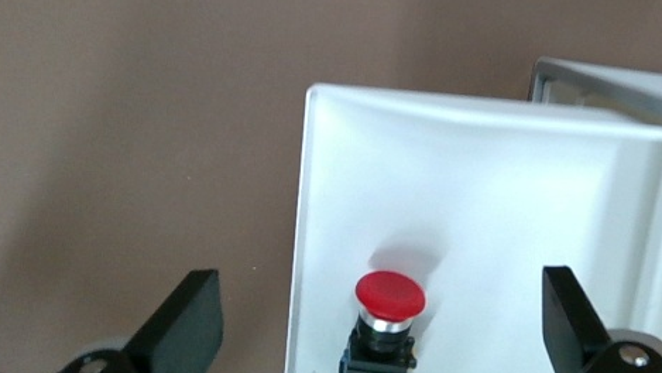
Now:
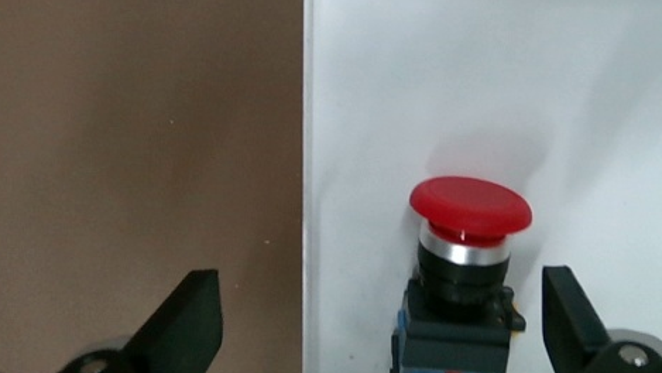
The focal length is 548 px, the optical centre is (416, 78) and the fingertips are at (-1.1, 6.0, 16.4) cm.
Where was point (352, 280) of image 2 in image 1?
[318, 326]
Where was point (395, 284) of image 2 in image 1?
[344, 330]
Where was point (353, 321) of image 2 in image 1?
[317, 351]
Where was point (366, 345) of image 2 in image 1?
[323, 365]
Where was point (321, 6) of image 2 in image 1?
[311, 168]
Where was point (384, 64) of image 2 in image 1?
[347, 204]
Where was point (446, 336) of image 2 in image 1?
[370, 369]
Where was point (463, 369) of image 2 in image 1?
out of view
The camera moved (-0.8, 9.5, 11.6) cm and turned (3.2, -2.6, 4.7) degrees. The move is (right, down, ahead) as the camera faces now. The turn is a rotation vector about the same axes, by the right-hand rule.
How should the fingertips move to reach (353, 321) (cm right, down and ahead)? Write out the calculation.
Same point in image 1: (317, 351)
Lens distortion: small
Corrected for the turn = (317, 351) rotated by (-3.2, 2.6, -4.7) degrees = (364, 395)
Disparity in y = 395 - 321 = 74 px
Pixels from centre = 395 - 78 = 317 px
Depth = (focal length × move down - pixels from centre × move ahead) / disparity = (548 × 9.5 - 317 × 11.6) / 74 = (5206 - 3677.2) / 74 = 1528.8 / 74 = 20.7 cm
Right of the camera = (x - centre x) × depth / focal length = (353 - 416) × 20.7 / 548 = -2.4 cm
Down from the camera = (y - centre y) × depth / focal length = (321 - 78) × 20.7 / 548 = 9.2 cm
Offset = (right, down, depth) - fingertips = (-2.4, 9.2, 20.7) - (-1.1, 6.0, 16.4) = (-1.3, 3.2, 4.3) cm
Between the fingers? no
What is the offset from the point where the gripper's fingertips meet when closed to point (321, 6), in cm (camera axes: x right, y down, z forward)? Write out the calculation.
Same point in image 1: (311, 168)
Lens distortion: small
Corrected for the turn = (311, 168) rotated by (-3.2, 2.6, -4.7) degrees = (345, 206)
Disparity in y = 206 - 6 = 200 px
Pixels from centre = 206 - 78 = 128 px
Depth = (focal length × move down - pixels from centre × move ahead) / disparity = (548 × 9.5 - 128 × 11.6) / 200 = (5206 - 1484.8) / 200 = 3721.2 / 200 = 18.6 cm
Right of the camera = (x - centre x) × depth / focal length = (321 - 416) × 18.6 / 548 = -3.2 cm
Down from the camera = (y - centre y) × depth / focal length = (6 - 78) × 18.6 / 548 = -2.4 cm
Offset = (right, down, depth) - fingertips = (-3.2, -2.4, 18.6) - (-1.1, 6.0, 16.4) = (-2.1, -8.4, 2.2) cm
Between the fingers? no
